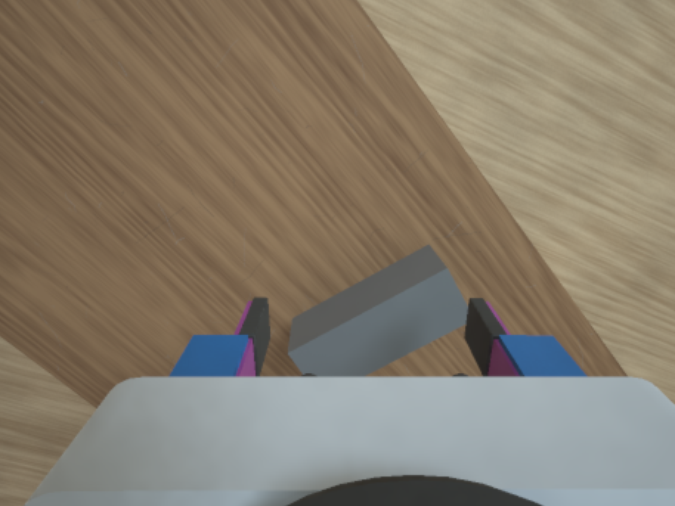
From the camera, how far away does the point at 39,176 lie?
0.175 m

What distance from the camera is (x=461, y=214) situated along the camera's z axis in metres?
0.189

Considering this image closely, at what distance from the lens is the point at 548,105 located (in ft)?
0.569

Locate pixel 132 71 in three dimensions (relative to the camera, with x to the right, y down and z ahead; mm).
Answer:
(-87, -78, 160)

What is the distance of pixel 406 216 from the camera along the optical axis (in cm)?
18.8

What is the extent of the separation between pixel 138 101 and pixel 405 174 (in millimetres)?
123

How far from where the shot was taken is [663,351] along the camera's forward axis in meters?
0.228

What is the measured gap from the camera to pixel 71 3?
150mm

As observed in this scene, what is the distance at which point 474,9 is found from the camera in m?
0.157

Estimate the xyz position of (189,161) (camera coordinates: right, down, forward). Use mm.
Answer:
(-67, -43, 175)

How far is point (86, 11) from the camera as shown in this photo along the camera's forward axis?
5.94 inches

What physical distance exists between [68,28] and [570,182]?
0.236 metres

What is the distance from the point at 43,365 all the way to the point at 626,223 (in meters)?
0.313

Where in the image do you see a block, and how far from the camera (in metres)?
[378,319], 0.174 metres
